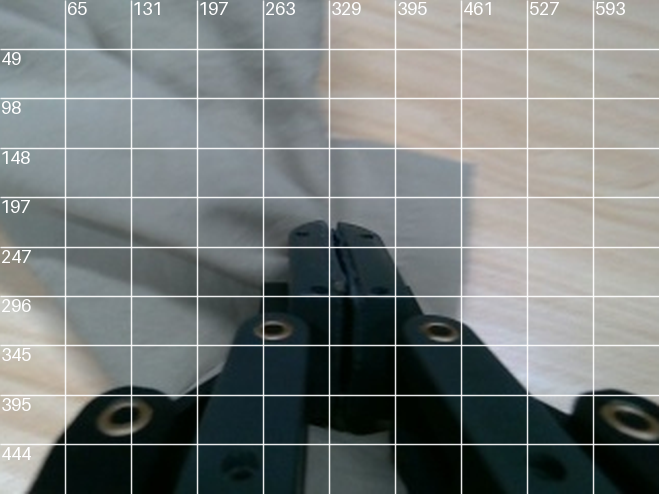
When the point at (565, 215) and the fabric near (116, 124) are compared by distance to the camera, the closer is the fabric near (116, 124).
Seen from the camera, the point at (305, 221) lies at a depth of 12.5 cm.
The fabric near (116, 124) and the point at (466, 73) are 13.9 cm apart.
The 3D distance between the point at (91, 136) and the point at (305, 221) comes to 6.7 cm.
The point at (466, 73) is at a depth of 19.0 cm.
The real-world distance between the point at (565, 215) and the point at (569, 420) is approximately 11.3 cm.
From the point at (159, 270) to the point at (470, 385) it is 8.2 cm.
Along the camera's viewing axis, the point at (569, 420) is 6.3 cm out.
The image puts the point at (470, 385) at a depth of 6.2 cm.
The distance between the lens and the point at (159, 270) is 11.3 cm.
